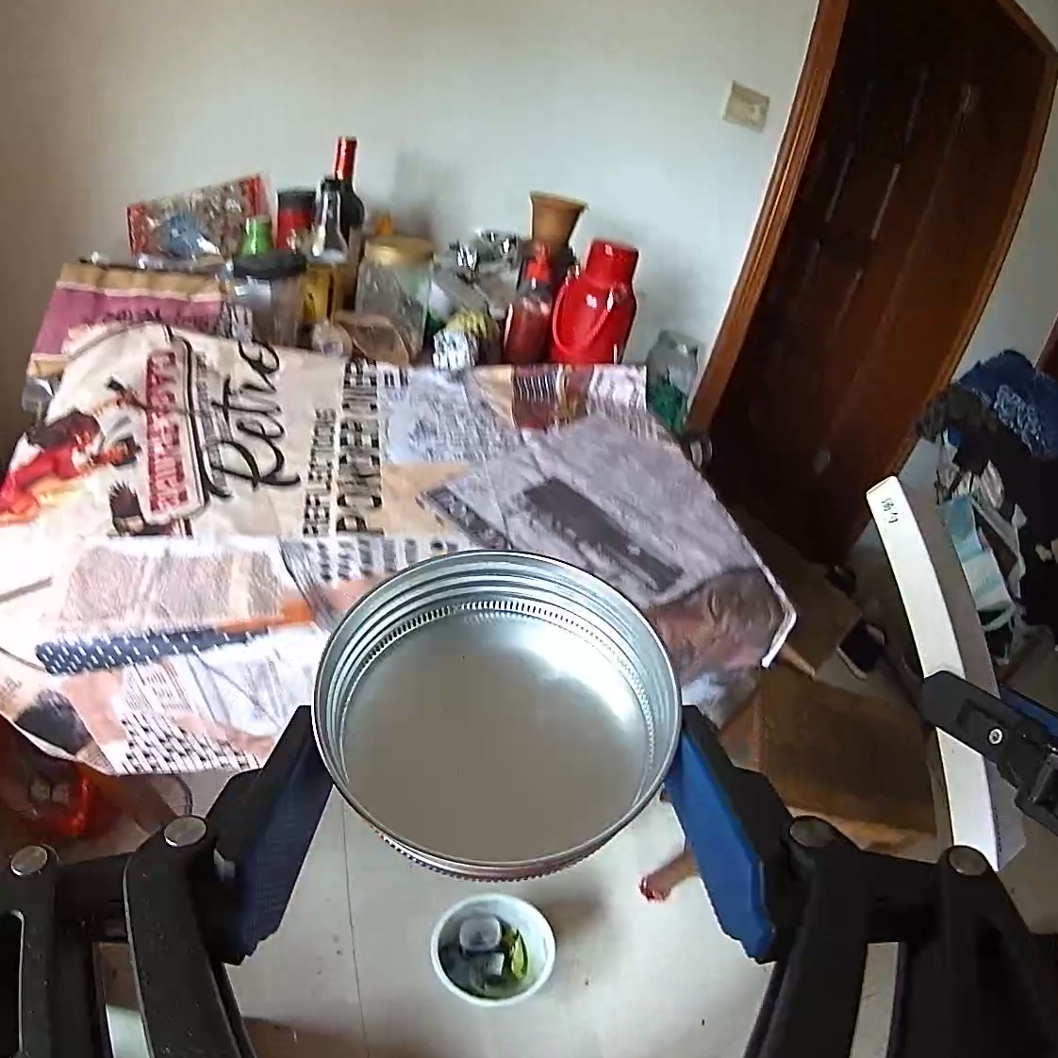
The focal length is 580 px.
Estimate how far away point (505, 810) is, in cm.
11.2
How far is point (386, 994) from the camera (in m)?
0.764
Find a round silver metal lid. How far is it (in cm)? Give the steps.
Position in the image: (495, 700)
Edges: (375, 588), (617, 830)
Apparent size = √((617 − 375)² + (830 − 588)²) = 342 px
Real size ≈ 7.4 cm
Depth = focal length × real size / apparent size = 580 × 7.4 / 342 = 12.5 cm
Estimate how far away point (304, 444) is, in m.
0.554
